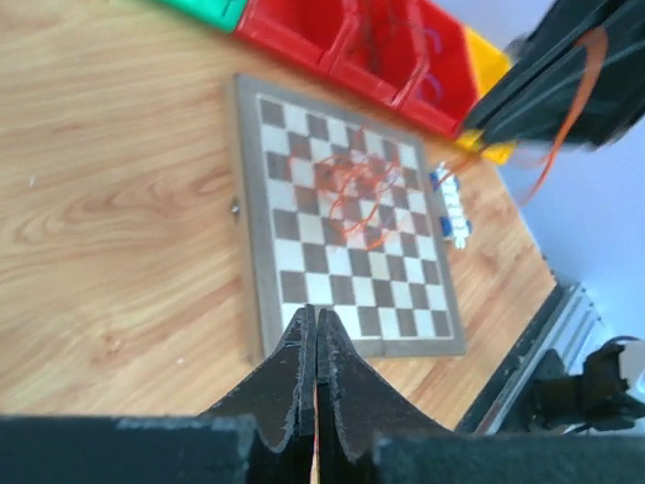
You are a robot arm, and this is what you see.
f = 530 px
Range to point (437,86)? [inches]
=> It's 30.1 inches away.
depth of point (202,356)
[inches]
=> Roughly 17.0 inches.
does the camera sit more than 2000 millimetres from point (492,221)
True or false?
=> false
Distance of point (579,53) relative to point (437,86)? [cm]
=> My estimate is 55.5 centimetres.
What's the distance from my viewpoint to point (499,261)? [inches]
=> That's 31.1 inches.
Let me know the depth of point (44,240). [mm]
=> It's roughly 383 millimetres from the lens.
